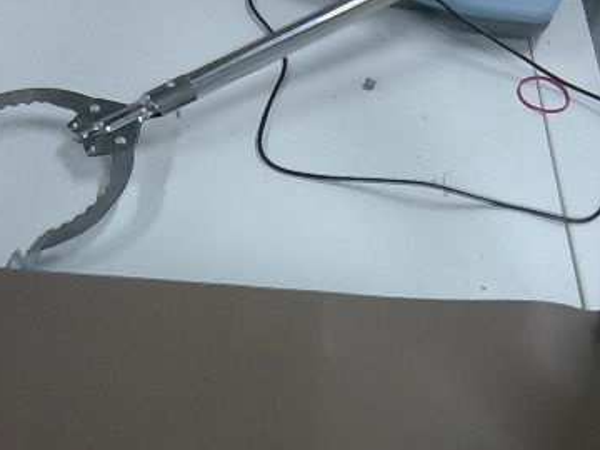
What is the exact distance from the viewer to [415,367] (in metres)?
0.317

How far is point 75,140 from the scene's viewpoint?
510mm

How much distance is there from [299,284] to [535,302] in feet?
0.542

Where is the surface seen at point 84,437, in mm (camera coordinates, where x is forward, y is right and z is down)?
(291, -81, 80)

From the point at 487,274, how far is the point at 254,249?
0.147m

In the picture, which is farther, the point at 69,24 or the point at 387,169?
the point at 69,24

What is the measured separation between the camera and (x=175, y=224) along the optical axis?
49.3 cm

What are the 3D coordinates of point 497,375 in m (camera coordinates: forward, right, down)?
(0.317, 0.082, 0.063)

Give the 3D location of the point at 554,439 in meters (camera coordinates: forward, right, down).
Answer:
(0.300, 0.101, 0.085)

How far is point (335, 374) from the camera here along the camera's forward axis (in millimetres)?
314

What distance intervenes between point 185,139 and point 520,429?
1.066 feet

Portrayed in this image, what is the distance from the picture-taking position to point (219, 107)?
56.6 cm

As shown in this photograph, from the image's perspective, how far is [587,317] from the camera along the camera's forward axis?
0.338 meters

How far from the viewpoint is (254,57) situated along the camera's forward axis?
0.544 metres

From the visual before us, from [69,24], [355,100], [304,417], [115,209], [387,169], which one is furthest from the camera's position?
[69,24]

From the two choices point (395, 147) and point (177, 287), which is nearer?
point (177, 287)

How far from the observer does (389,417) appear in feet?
0.993

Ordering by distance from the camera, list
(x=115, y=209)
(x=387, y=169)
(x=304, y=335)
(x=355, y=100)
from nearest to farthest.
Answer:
(x=304, y=335), (x=115, y=209), (x=387, y=169), (x=355, y=100)

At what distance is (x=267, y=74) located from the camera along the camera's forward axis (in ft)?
1.946

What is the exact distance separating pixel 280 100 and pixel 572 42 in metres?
0.255

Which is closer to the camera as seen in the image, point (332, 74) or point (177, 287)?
point (177, 287)

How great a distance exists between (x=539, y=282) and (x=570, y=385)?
0.555 ft

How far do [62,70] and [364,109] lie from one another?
222mm
